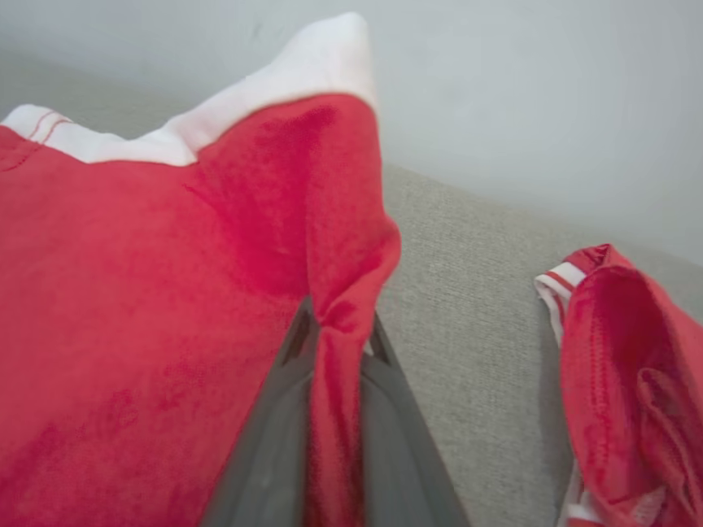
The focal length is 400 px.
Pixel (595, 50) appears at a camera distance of 11.8 in.
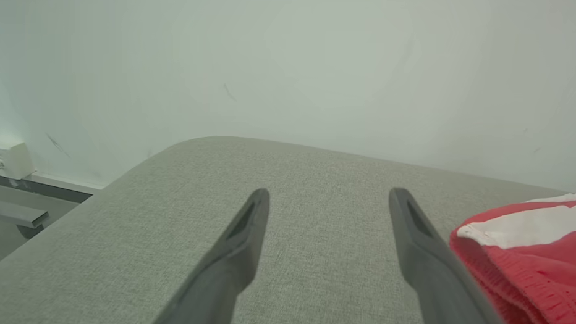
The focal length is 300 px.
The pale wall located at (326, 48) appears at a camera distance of 19.6 in.
